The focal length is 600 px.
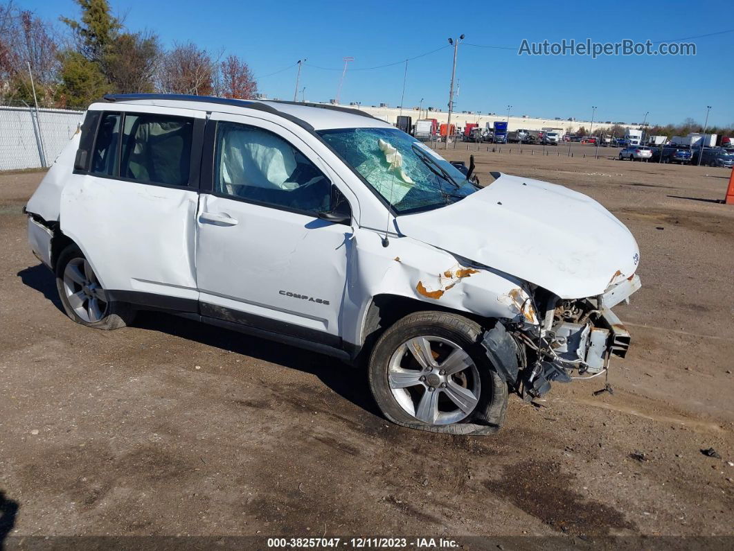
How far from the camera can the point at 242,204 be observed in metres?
4.21

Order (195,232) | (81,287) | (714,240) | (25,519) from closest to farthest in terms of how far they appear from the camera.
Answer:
(25,519)
(195,232)
(81,287)
(714,240)

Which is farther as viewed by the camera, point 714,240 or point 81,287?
point 714,240

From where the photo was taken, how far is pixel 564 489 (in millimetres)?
3389

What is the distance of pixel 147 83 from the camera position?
1355 inches

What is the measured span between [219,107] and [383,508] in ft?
9.83

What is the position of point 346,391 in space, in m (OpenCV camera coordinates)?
(-0.15, 0.87, 4.52)

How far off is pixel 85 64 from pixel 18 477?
32142mm

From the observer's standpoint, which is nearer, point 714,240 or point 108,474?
point 108,474

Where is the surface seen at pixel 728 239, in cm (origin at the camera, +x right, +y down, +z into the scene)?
(651, -65, 1082)

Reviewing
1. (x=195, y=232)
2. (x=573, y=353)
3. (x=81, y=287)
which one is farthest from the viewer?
(x=81, y=287)

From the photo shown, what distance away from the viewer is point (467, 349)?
12.0ft

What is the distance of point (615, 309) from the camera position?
6434 mm

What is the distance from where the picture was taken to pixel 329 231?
12.9ft

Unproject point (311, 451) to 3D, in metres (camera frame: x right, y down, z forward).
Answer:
(-0.34, 1.08, 3.68)

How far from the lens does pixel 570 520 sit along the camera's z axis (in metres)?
3.13

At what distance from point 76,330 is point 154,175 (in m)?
1.79

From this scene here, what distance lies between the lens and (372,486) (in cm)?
336

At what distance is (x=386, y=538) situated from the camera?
2.96 m

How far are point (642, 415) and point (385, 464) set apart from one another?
1962 mm

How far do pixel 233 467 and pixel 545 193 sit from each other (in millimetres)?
3108

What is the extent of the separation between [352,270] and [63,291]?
10.3 feet

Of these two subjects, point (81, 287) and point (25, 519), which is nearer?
point (25, 519)
